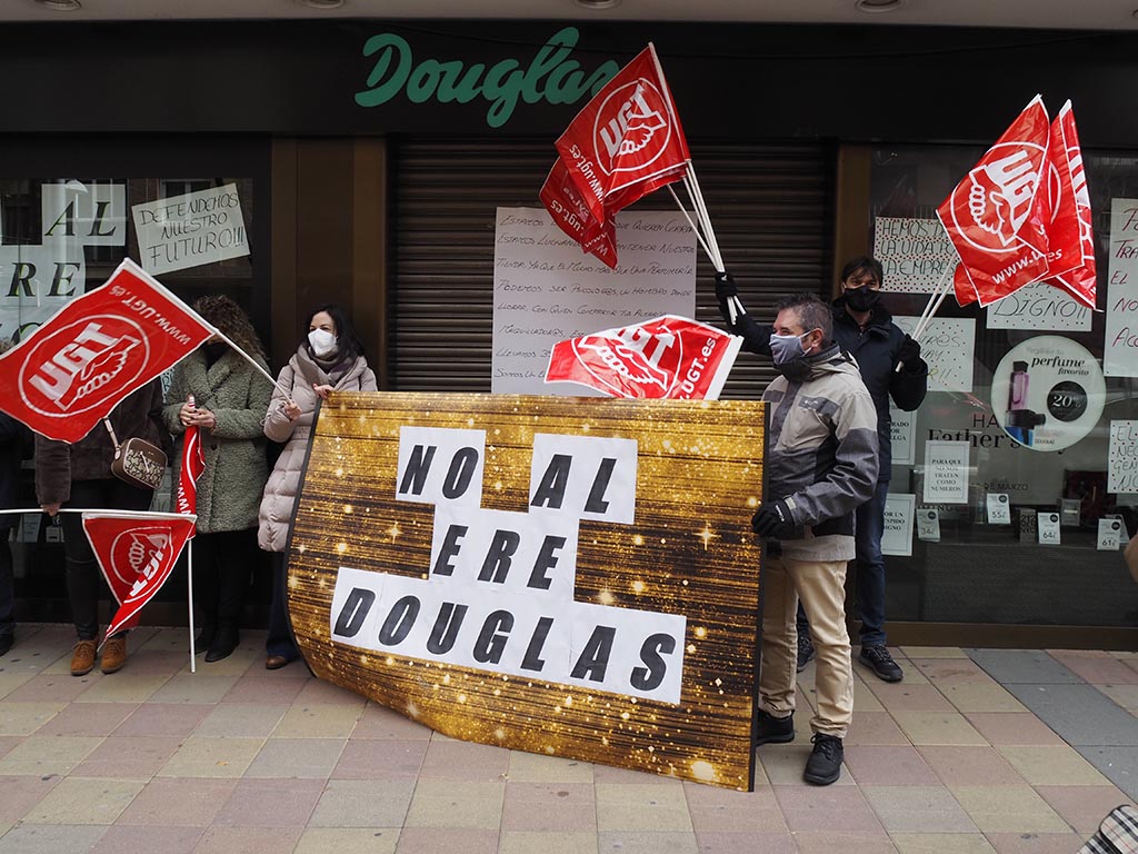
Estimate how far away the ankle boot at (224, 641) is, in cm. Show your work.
Endpoints: (234, 625), (214, 662)
True span ≈ 19.9 cm
Span in pixels = √((234 − 214)² + (662 − 625)²) = 42 px
Focal length ≈ 920 px
Distance from the camera = focal length × true span / span in pixels = 920 × 19.9 / 42 = 435.9 cm
